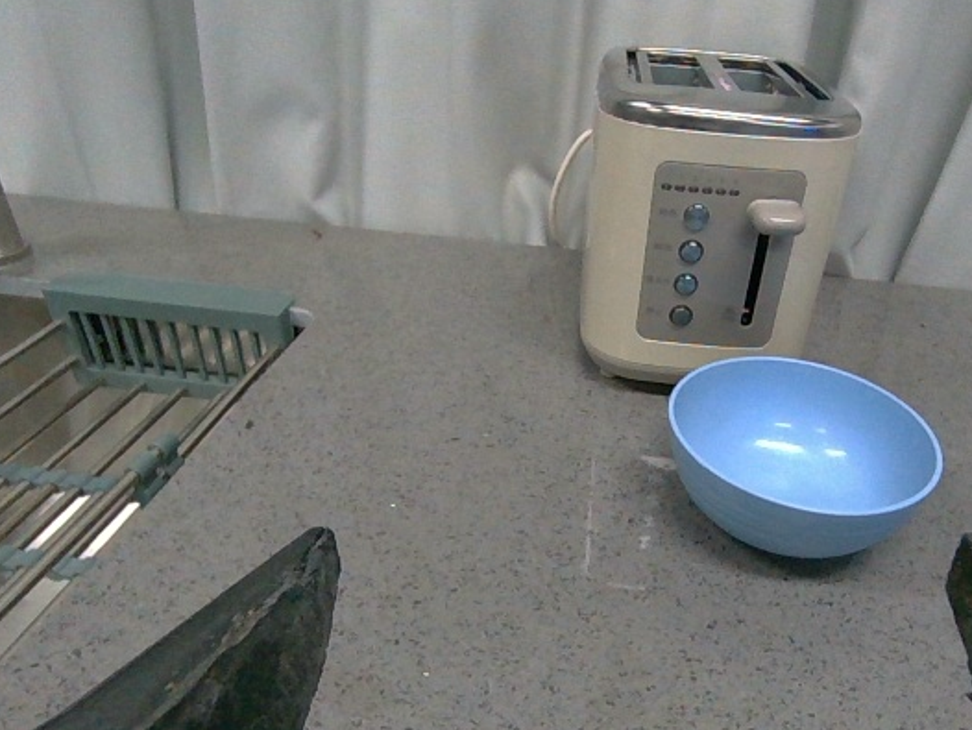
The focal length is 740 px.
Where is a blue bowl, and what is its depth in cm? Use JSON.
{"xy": [810, 462], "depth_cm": 42.7}
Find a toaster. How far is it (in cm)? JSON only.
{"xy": [723, 150], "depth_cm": 40.2}
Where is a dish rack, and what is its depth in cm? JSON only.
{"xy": [98, 409], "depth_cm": 60.5}
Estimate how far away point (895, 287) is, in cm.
69.8
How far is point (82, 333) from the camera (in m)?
0.61
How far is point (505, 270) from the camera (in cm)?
67.4
